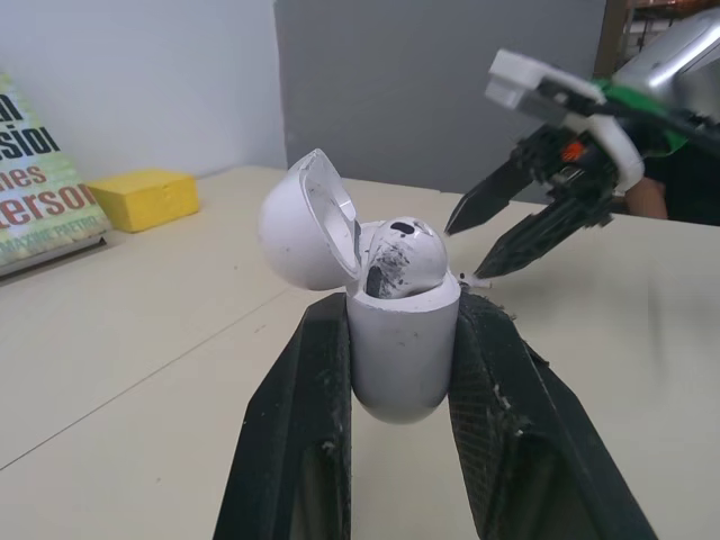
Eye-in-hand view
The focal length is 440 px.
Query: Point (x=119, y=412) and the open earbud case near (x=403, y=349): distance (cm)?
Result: 24.0cm
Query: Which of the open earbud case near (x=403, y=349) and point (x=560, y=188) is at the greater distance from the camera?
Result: point (x=560, y=188)
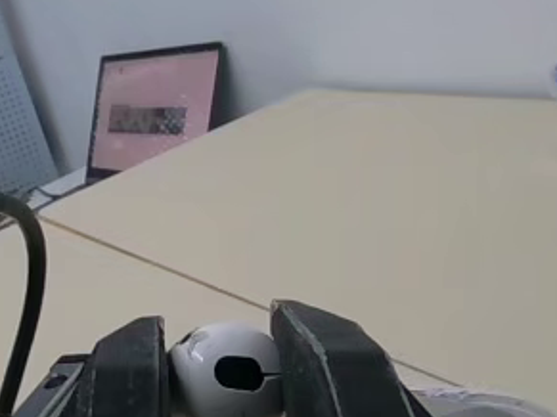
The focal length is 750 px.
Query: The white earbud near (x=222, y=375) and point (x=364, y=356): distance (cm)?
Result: 2.2cm
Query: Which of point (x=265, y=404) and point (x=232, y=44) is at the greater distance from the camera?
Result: point (x=232, y=44)
